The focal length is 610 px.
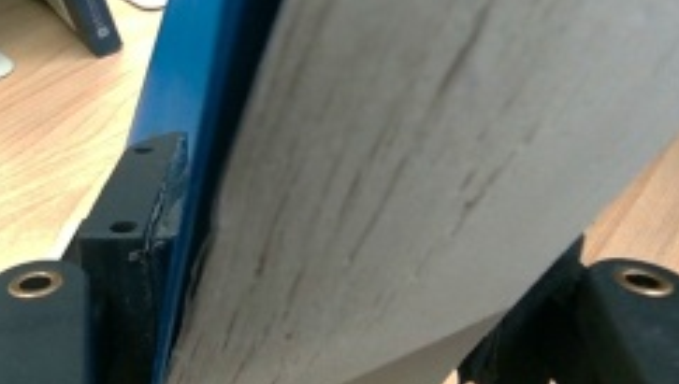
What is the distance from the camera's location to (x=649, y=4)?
5.8 cm

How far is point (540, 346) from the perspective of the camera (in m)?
0.088

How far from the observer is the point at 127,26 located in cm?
33.7

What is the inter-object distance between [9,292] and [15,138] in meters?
0.218

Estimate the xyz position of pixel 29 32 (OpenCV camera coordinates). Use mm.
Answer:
(-172, -89, 320)

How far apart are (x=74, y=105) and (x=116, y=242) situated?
23.4cm

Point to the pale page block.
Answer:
(453, 116)

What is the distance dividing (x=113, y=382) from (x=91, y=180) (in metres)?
0.186

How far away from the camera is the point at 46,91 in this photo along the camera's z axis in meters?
0.285

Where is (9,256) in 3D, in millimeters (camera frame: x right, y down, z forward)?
(-121, 24, 211)

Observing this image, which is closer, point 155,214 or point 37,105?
point 155,214

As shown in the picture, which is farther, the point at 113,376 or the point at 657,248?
the point at 657,248

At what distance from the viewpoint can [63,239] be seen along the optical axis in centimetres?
22.0

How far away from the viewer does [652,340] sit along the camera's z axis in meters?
0.068

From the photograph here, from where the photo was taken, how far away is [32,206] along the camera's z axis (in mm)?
230

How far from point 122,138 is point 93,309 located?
210mm

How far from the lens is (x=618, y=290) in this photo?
0.077 m
